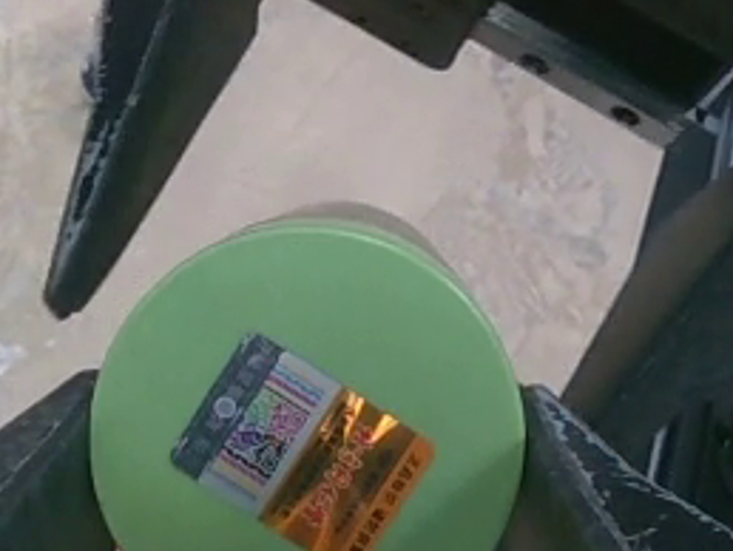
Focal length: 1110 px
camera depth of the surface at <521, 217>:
553 mm
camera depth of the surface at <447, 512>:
125 mm
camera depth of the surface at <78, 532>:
123 mm
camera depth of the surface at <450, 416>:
125 mm
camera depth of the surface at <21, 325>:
416 mm
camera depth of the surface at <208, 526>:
125 mm
